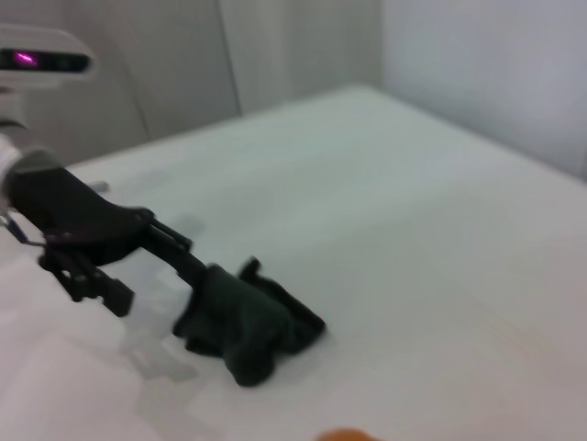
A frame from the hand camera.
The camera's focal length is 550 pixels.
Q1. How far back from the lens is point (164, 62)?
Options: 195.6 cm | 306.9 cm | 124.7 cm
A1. 124.7 cm

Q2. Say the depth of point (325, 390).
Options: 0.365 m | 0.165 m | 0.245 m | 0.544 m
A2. 0.365 m

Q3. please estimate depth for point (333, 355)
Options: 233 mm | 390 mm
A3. 390 mm

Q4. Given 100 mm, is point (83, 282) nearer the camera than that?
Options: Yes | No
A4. No

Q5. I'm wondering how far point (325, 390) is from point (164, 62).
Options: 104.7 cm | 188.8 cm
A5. 104.7 cm

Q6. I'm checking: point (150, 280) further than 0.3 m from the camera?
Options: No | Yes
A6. Yes

